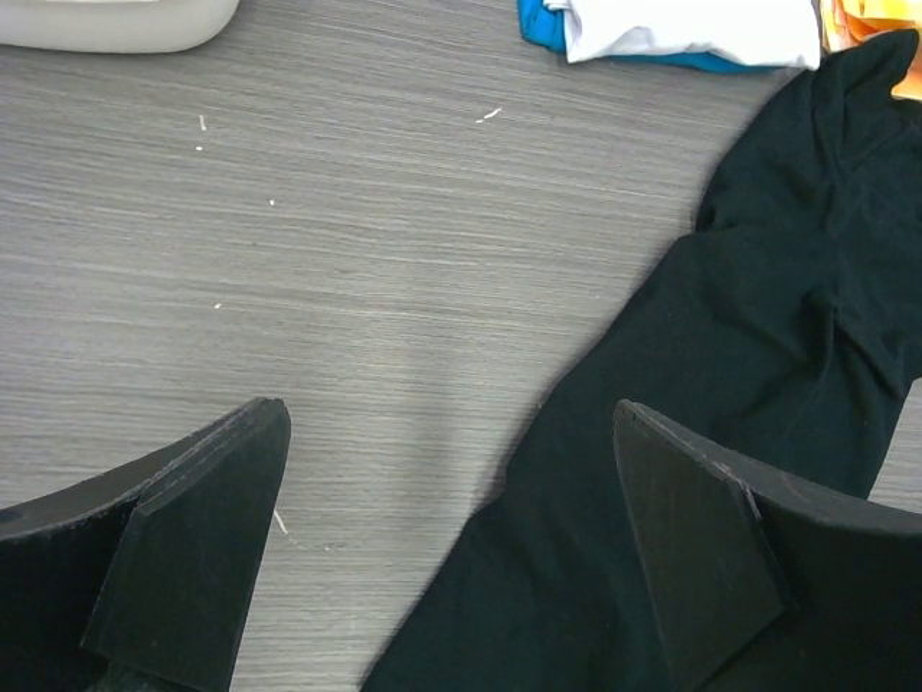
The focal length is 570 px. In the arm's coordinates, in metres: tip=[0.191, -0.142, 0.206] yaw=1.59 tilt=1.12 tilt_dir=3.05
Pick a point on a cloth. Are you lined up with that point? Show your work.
Cloth: pixel (775, 35)
Going straight down, the gripper lands at: (382, 455)
Gap right in the image ≈ 0.270 m
Gap up in the image ≈ 0.296 m
Image right, in the arm's axes = (cos(yaw), sin(yaw)) = (cos(1.59), sin(1.59)) = (-0.019, 1.000)
Image up, in the arm's axes = (-sin(yaw), cos(yaw)) = (-1.000, -0.019)
Move = gap right × image right + gap up × image up = 0.270 × (-0.019, 1.000) + 0.296 × (-1.000, -0.019) = (-0.301, 0.264) m
New position = tip + move = (0.191, -0.142) + (-0.301, 0.264) = (-0.110, 0.122) m
Distance to move = √((-0.301)² + 0.264²) = 0.400 m
Lined up (within 0.02 m)? 0.400 ≥ 0.02, so no
